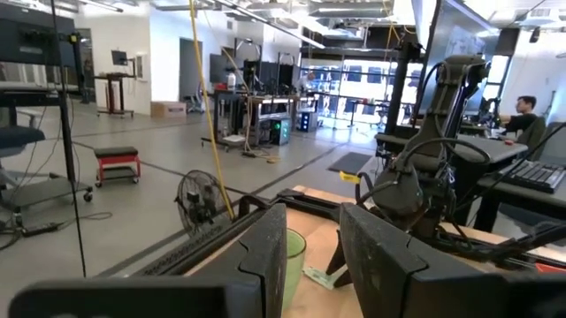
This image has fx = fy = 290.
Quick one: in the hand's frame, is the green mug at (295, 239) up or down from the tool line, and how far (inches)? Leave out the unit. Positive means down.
8
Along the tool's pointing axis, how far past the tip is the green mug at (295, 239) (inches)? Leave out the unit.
11
